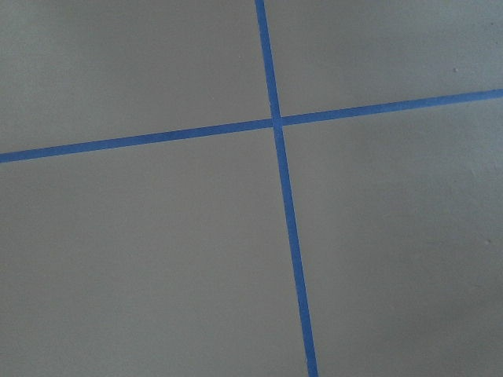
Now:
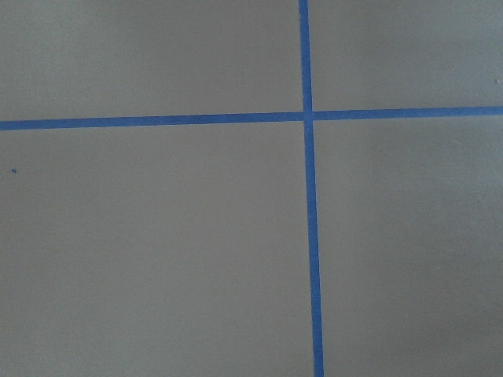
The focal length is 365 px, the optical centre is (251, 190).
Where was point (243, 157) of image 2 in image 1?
[217, 168]
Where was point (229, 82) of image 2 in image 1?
[196, 96]
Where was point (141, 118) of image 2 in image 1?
[114, 140]
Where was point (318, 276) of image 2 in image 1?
[303, 277]
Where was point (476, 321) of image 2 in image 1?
[460, 304]
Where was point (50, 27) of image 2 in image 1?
[15, 59]
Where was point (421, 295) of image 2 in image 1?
[404, 285]
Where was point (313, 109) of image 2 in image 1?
[282, 115]
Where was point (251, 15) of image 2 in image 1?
[212, 29]
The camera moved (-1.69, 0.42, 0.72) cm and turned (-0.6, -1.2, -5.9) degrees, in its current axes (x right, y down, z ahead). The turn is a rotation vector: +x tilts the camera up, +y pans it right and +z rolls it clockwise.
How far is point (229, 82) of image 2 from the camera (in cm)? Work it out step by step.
Match in image 1: (196, 96)
Lens distortion: small
With the camera's turn undone = (196, 96) rotated by (0.6, 1.2, 5.9) degrees = (214, 87)
Shift in x = 214 - 229 = -15 px
Pixels from centre = 214 - 251 = -37 px
Depth = (focal length · move right - pixels from centre · move ahead) / shift = (365 · (-1.69) - (-37) · 0.72) / (-15) = (-616.85 - (-26.64)) / (-15) = -590.21 / (-15) = 39.3 cm
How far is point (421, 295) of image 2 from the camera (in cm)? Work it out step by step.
Match in image 1: (404, 285)
Lens distortion: small
With the camera's turn undone = (404, 285) rotated by (0.6, 1.2, 5.9) degrees = (402, 297)
Shift in x = 402 - 421 = -19 px
Pixels from centre = 402 - 251 = 151 px
Depth = (focal length · move right - pixels from centre · move ahead) / shift = (365 · (-1.69) - 151 · 0.72) / (-19) = (-616.85 - 108.72) / (-19) = -725.57 / (-19) = 38.2 cm
